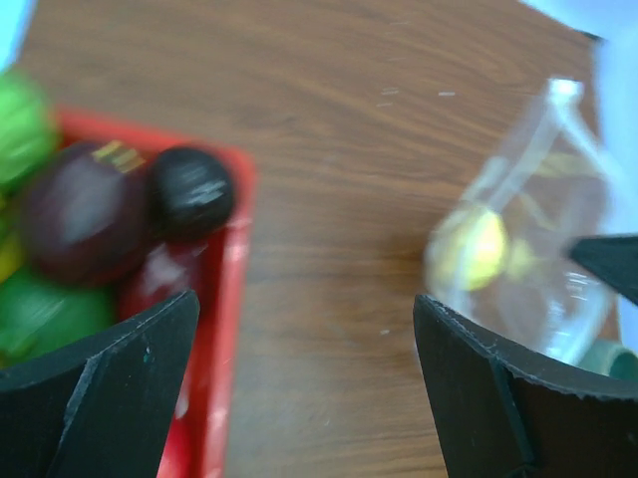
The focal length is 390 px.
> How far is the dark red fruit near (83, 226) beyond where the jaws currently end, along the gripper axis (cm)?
6.1 cm along the approach axis.
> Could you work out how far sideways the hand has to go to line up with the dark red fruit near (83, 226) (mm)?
For the dark red fruit near (83, 226): 119 mm left.
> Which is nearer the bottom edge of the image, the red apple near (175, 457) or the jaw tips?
The red apple near (175, 457) is closer to the bottom edge than the jaw tips.
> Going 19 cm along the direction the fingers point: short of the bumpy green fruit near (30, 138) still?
Nope.
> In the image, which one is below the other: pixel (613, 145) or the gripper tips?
In the image, the gripper tips are below pixel (613, 145).
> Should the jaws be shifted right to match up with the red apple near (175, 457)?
Nope.
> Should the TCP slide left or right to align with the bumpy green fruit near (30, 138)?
From what I can see, left.
